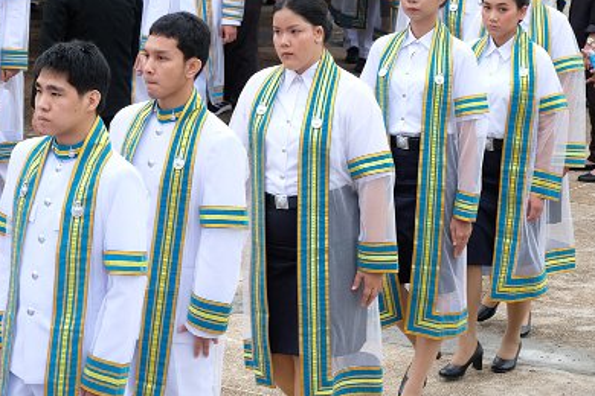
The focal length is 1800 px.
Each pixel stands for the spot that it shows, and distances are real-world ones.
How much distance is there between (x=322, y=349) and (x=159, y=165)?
3.07 ft

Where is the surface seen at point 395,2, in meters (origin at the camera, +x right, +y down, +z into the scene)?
(0.76, -1.52, 14.03)

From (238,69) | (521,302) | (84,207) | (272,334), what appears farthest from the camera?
(238,69)

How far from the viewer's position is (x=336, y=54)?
15201 mm

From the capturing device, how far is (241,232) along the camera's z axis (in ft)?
17.5

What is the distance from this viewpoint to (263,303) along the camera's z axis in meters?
5.99

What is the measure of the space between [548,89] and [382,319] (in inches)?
45.2

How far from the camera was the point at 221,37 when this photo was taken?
37.0 ft

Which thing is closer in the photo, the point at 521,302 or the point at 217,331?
the point at 217,331

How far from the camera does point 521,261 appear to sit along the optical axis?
23.6 ft

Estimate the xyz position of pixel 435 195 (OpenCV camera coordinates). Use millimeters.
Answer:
(510, -8, 6687)

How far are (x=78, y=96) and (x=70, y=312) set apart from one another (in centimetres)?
58

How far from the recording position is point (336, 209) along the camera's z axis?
5.88m

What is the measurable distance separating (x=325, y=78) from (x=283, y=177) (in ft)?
1.14

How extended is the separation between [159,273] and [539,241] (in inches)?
89.3

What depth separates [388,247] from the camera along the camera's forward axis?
5.85 metres

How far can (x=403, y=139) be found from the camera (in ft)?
21.9

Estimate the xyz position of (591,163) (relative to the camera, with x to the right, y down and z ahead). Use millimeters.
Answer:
(1731, -202, 10712)

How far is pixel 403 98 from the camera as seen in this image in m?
6.63

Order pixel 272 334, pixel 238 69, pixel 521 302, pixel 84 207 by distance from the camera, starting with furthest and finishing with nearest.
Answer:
pixel 238 69
pixel 521 302
pixel 272 334
pixel 84 207

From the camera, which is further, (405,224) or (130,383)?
(405,224)

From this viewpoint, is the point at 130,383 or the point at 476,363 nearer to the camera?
the point at 130,383

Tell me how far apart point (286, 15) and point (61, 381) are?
157 centimetres
